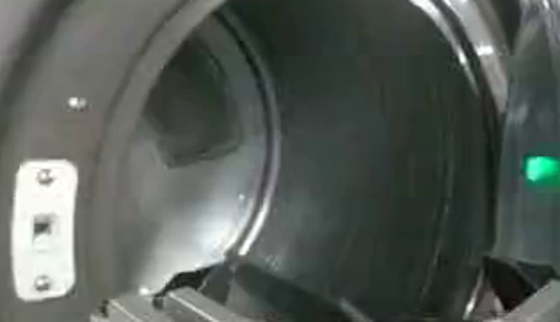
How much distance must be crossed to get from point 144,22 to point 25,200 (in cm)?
14.4

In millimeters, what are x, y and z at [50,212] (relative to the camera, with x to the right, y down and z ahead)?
(-152, 34, 411)

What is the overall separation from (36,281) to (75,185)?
2.68 inches

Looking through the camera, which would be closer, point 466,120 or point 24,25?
point 24,25

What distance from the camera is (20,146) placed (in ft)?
1.299

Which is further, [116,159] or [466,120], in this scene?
[466,120]

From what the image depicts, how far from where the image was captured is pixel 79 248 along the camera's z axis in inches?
16.76

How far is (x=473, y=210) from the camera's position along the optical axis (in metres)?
0.637

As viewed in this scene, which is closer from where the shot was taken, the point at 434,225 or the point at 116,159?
the point at 116,159

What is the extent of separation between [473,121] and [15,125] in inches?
17.35

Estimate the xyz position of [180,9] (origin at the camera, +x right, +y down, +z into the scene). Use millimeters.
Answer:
(-73, -112, 439)

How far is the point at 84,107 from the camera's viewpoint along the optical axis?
41.3 centimetres

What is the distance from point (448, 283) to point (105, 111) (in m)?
0.425

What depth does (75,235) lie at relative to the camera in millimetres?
423

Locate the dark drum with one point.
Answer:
(320, 137)

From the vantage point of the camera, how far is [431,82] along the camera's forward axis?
0.614 metres

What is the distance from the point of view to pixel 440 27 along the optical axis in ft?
1.905

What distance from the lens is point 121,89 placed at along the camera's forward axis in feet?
1.397
